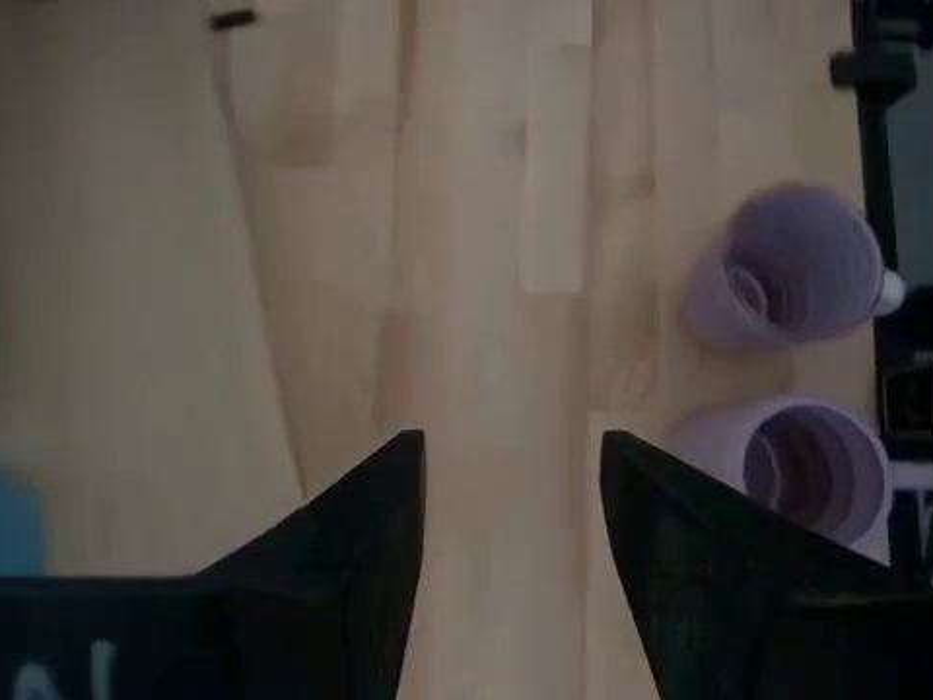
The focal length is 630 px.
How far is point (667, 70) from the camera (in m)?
0.455
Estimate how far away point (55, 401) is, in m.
0.262
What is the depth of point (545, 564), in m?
0.396
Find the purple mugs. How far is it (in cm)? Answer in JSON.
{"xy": [786, 261], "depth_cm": 39.5}
